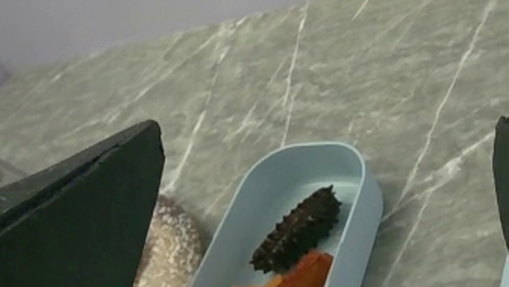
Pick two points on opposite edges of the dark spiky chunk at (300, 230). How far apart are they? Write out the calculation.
Actual size ≈ 7.0 cm
Edges: (260, 271), (335, 196)
Apparent size = √((335 − 260)² + (271 − 196)²) = 106 px
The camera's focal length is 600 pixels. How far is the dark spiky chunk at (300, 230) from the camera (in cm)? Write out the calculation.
Distance = focal length × actual size / apparent size = 600 × 7.0 / 106 = 39.6 cm
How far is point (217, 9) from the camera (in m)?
0.751
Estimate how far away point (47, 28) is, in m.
0.856
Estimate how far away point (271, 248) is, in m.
0.392
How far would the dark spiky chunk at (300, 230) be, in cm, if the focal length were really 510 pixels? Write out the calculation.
Distance = focal length × actual size / apparent size = 510 × 7.0 / 106 = 33.7 cm
